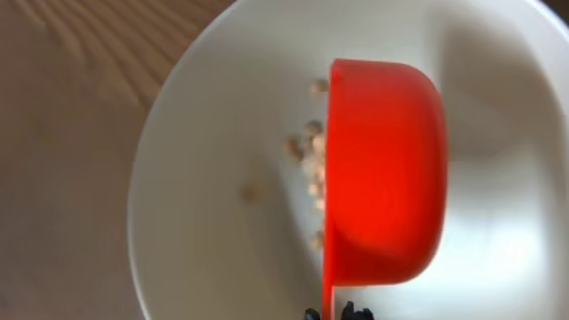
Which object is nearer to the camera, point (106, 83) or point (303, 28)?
point (303, 28)

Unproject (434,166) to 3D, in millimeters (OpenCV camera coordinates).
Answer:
(32, 1, 99)

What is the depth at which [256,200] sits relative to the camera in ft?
0.75

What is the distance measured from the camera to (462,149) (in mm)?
193

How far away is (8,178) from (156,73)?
0.16 metres

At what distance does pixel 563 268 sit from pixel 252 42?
0.14 meters

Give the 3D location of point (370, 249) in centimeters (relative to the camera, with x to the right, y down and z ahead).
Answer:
(1.8, 1.8, 9.6)

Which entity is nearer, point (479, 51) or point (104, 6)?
point (479, 51)

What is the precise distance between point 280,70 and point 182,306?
0.348 ft

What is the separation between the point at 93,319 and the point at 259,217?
0.17 m

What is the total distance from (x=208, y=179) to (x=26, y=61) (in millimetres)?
281

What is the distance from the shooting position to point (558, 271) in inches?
5.67

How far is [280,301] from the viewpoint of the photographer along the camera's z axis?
21.0 centimetres

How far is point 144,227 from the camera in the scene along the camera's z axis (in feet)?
0.62

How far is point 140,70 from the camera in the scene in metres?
0.35

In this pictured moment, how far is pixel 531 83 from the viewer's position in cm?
15.2

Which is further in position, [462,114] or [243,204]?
[243,204]

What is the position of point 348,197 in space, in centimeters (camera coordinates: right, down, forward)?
(1.3, 0.8, 9.4)

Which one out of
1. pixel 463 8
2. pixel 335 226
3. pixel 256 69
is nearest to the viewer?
pixel 335 226

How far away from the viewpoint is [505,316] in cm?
16.0

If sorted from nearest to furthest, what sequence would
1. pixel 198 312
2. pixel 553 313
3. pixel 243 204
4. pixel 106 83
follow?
pixel 553 313
pixel 198 312
pixel 243 204
pixel 106 83

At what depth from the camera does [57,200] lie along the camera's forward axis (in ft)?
1.18

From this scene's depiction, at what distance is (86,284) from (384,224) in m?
0.29
